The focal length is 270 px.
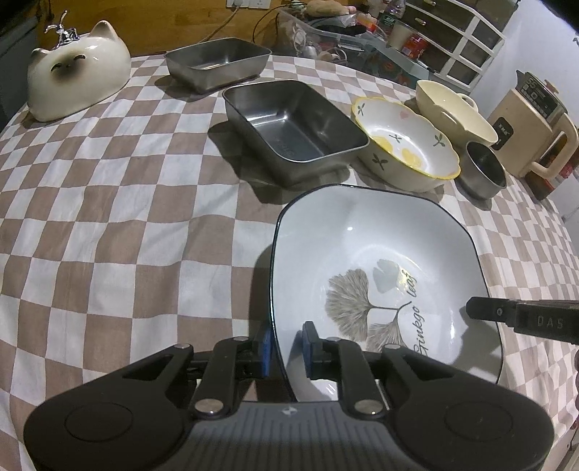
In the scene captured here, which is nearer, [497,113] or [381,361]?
[381,361]

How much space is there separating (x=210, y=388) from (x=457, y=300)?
22.4 cm

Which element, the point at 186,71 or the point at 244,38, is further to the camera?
the point at 244,38

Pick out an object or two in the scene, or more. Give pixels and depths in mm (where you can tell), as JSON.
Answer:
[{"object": "beige appliance", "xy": [532, 123]}, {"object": "small round steel bowl", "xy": [485, 169]}, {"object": "cream handled dish", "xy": [452, 109]}, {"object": "worktop", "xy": [127, 217], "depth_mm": 194}, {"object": "rectangular steel tray", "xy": [293, 130], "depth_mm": 283}]

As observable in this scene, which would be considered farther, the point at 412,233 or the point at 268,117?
the point at 268,117

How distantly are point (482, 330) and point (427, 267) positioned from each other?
0.079 meters

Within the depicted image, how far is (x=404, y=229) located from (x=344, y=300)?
0.289 feet

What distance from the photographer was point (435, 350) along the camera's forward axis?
19.1 centimetres

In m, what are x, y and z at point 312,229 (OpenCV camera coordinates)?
(0.018, -0.026, 0.194)

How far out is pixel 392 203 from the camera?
0.213 m

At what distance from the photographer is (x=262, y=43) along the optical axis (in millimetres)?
830

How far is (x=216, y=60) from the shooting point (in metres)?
0.330

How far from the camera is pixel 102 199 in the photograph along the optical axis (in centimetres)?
19.6

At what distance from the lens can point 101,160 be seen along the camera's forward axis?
0.706 feet

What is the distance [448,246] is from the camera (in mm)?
215

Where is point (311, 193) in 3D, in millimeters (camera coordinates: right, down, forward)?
(16, -51, 186)

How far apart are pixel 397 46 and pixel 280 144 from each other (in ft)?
2.458

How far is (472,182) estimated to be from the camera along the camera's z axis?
11.40 inches
